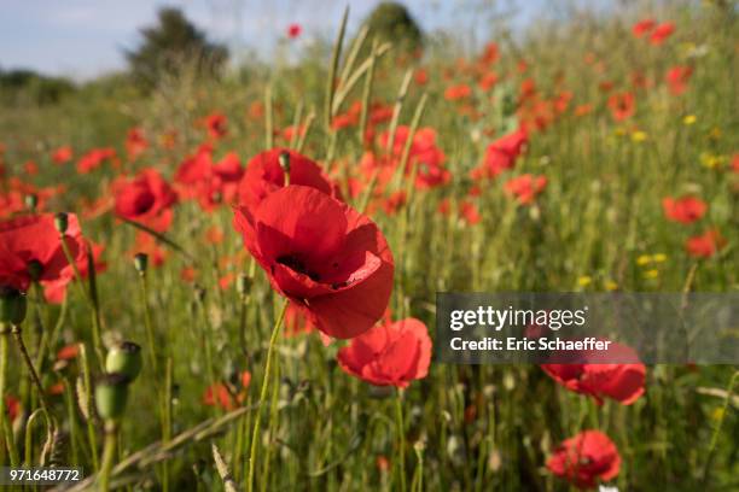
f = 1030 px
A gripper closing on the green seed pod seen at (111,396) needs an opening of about 1.0 cm.
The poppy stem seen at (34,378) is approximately 0.3 cm in width.
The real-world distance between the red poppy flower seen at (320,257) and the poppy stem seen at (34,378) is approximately 13.5 cm.
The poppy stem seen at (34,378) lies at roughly 44.6 cm from the camera.
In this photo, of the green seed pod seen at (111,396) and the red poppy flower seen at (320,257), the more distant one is the red poppy flower.
